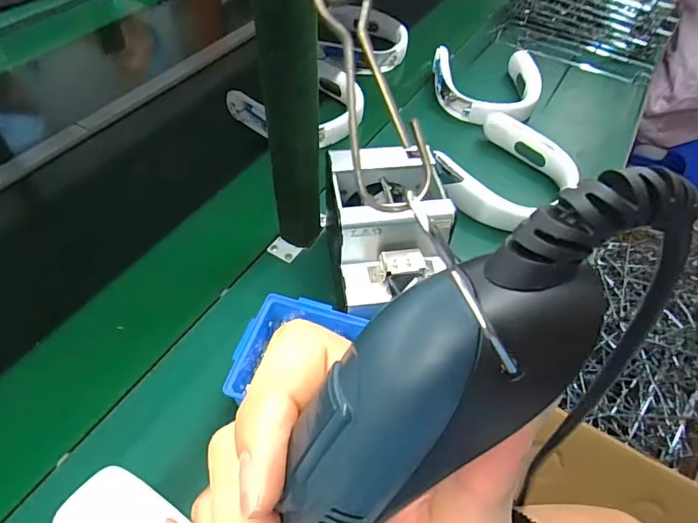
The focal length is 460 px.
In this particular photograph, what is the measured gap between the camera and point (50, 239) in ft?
4.477

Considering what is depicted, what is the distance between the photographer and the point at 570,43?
3.586 feet

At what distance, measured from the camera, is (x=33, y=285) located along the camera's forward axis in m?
1.359

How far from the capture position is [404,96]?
0.948 metres

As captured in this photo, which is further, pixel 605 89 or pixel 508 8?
pixel 508 8

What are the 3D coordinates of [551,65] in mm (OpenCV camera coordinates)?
(446, -431, 1015)

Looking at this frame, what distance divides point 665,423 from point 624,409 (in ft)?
0.291

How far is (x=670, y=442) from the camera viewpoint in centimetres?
106.9

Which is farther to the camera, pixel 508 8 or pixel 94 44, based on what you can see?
pixel 94 44

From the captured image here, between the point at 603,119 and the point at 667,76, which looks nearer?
the point at 603,119

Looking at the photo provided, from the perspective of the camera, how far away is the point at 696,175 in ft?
5.077

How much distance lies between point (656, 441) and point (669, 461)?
5.0cm

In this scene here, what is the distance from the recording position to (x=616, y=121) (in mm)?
907

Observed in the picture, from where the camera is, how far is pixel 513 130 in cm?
77.8

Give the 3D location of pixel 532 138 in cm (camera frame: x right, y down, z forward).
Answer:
(30.2, -20.4, 76.0)

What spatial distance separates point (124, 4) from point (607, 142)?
1310 mm

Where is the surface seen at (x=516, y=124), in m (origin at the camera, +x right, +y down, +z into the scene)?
(0.282, -0.229, 0.773)

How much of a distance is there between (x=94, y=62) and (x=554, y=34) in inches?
49.53

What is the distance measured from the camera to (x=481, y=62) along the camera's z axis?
1.014 meters

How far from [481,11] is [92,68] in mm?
1096

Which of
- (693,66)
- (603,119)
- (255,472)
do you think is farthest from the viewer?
(693,66)

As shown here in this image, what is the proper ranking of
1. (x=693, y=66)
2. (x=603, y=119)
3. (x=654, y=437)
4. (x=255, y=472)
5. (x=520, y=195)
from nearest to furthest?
(x=255, y=472) < (x=520, y=195) < (x=603, y=119) < (x=654, y=437) < (x=693, y=66)
